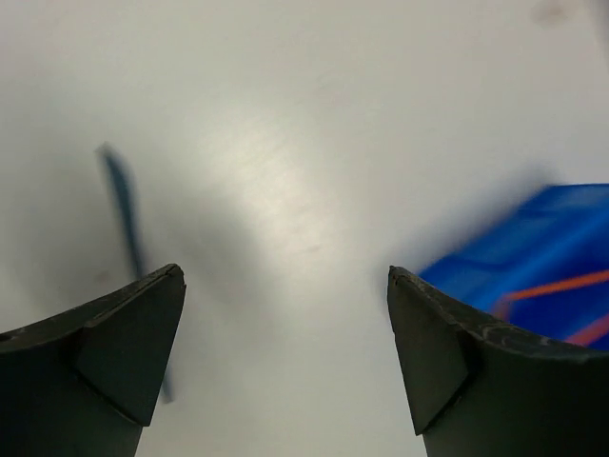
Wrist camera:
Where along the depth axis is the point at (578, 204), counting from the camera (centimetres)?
Maybe 28.9 centimetres.

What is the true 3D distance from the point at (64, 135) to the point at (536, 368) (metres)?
Approximately 0.287 metres.

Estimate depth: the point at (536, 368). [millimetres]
About 55 millimetres.

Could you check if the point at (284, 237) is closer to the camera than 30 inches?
yep

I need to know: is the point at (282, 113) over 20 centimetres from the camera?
yep

